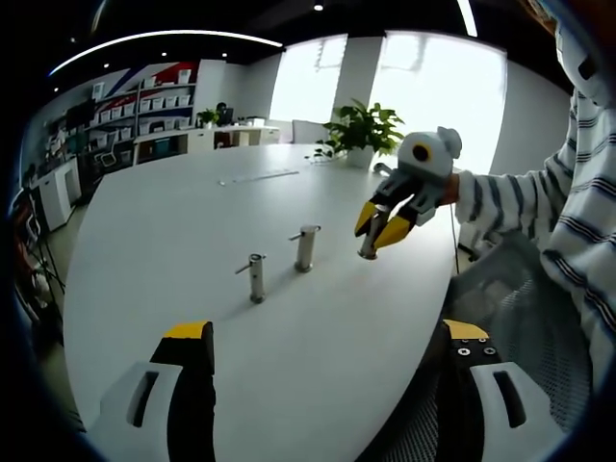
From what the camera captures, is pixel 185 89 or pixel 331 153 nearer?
pixel 331 153

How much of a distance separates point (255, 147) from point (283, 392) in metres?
1.190

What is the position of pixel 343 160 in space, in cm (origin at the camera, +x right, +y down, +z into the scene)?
(11.6, -43.1, 110.9)

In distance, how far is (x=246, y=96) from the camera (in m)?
4.080

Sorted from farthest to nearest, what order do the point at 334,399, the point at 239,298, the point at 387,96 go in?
the point at 387,96, the point at 239,298, the point at 334,399

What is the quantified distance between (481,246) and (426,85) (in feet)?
6.936

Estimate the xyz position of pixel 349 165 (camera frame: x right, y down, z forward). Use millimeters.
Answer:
(140, -365, 1007)

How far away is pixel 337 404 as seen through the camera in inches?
5.36

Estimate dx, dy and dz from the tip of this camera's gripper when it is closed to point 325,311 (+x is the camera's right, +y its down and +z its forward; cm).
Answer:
(0.0, 3.1, 11.6)

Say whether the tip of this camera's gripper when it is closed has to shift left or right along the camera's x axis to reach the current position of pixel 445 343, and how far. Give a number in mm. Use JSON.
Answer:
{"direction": "right", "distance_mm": 57}

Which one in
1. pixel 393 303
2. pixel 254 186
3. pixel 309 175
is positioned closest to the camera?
pixel 393 303

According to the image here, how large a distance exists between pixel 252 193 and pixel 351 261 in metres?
0.310

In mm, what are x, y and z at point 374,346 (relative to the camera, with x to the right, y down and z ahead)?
(57, 122, 196)

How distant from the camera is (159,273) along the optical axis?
0.213m

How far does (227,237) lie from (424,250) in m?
0.385

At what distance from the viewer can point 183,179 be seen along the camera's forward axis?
0.514 meters

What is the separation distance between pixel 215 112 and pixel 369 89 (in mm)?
2355

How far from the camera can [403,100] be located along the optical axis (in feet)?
6.949

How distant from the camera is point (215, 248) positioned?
28.6cm

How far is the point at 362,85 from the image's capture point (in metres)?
2.328

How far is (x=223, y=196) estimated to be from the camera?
17.61 inches

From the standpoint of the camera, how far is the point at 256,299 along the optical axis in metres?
0.222

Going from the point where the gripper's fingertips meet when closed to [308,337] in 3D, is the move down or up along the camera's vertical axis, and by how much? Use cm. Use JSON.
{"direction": "down", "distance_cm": 4.8}

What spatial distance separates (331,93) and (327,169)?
9.392ft

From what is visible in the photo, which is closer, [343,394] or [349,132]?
[343,394]

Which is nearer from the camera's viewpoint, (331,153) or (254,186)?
(254,186)

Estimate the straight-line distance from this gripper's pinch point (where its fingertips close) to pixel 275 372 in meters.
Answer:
0.092
